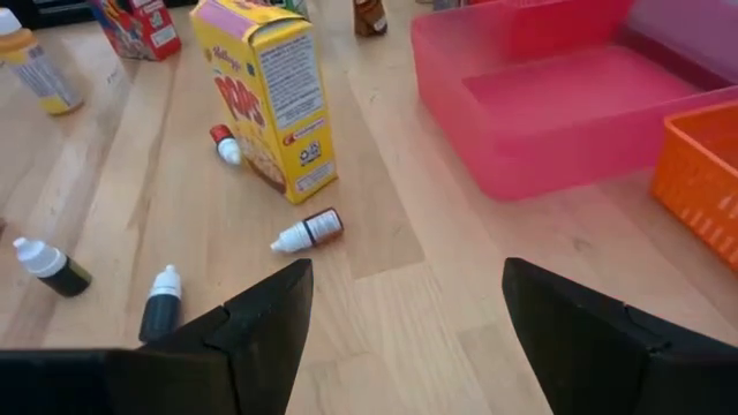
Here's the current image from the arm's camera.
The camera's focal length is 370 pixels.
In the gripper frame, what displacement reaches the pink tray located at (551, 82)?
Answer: The hand-frame displacement from the fingertips to the pink tray located at (551, 82) is 16.7 cm to the right, 4.6 cm up and 29.1 cm forward.
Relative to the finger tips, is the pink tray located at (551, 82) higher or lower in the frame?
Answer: In the frame, the pink tray located at (551, 82) appears higher than the finger tips.
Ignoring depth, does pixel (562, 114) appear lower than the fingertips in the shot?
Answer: No.
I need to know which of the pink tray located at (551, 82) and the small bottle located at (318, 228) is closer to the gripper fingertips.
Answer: For the pink tray versus the small bottle located at (318, 228), the item nearer the tool tip is the small bottle.
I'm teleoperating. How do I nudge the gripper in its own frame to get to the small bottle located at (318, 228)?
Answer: The fingertips will meet the small bottle located at (318, 228) after a gripper-frame move of 4.5 cm to the left, 4.0 cm down and 12.7 cm forward.
